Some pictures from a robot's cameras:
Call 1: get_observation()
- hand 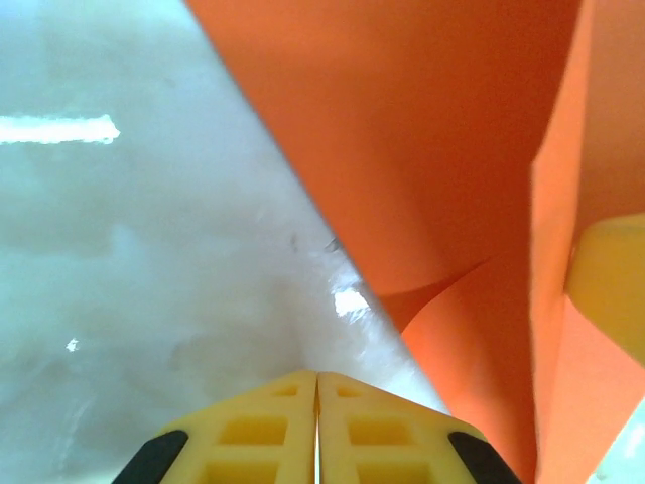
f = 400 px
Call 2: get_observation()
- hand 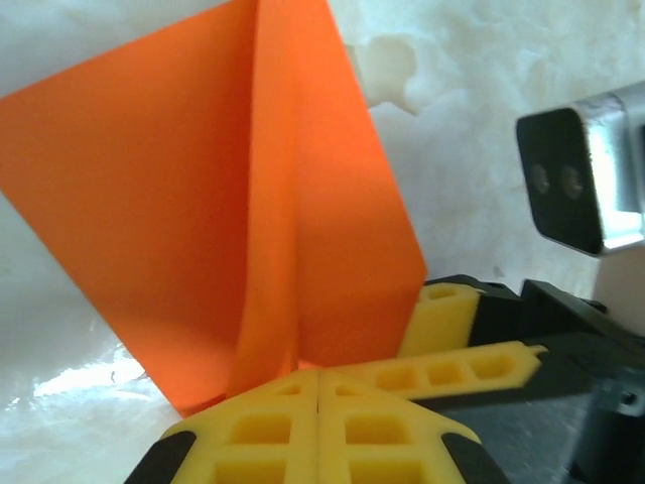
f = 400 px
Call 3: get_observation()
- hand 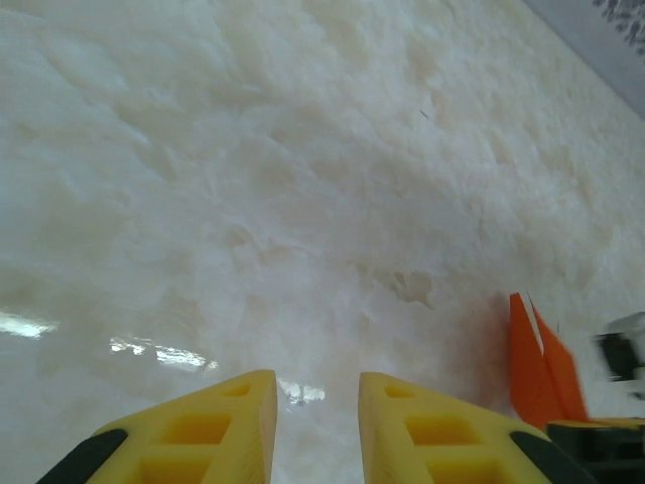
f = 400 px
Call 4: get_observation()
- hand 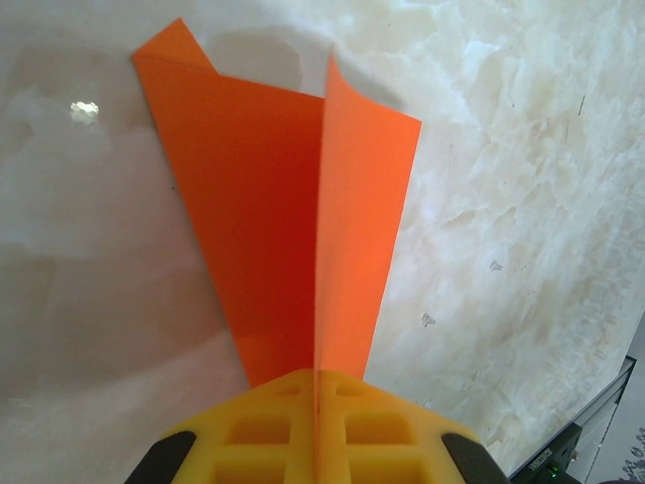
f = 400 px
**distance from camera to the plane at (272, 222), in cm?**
10.6

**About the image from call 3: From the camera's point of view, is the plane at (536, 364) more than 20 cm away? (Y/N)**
Y

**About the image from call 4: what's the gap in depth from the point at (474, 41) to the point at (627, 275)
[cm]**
25.1

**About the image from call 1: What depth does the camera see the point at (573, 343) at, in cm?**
12.0

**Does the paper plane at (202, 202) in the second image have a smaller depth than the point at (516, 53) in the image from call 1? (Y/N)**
N

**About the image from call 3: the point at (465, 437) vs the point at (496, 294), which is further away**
point at (496, 294)

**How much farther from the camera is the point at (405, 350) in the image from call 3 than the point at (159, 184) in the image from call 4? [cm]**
20.8

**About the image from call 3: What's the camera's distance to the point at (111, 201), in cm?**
21.4

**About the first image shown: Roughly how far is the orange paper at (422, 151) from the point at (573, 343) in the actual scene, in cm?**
8.1

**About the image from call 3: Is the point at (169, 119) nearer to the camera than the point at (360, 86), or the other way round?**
point at (169, 119)

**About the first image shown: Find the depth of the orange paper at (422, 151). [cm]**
9.0

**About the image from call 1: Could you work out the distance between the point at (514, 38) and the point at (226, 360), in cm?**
9.9

